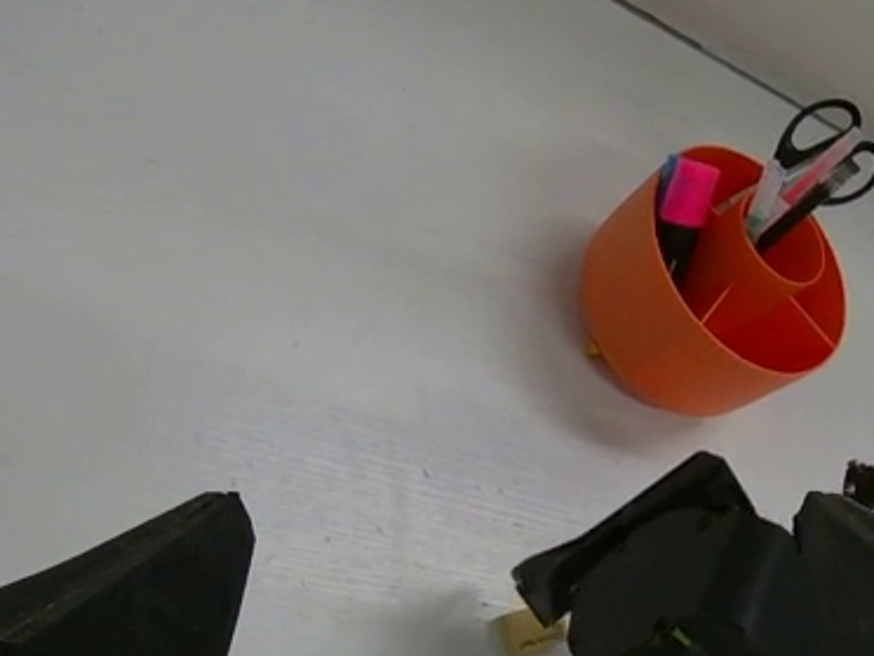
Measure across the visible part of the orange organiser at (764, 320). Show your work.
True size ≈ 15.5 cm
Opposite edges: (583, 269), (838, 342)
Size in pixels = √((838 - 583)² + (342 - 269)²) = 265 px
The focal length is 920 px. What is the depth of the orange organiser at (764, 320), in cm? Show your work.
Depth = focal length × true size / size in pixels = 920 × 15.5 / 265 = 53.8 cm
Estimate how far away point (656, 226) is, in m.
0.507
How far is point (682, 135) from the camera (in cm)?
68.6
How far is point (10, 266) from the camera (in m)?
0.401
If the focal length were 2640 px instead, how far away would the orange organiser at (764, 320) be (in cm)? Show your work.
Depth = focal length × true size / size in pixels = 2640 × 15.5 / 265 = 154.4 cm
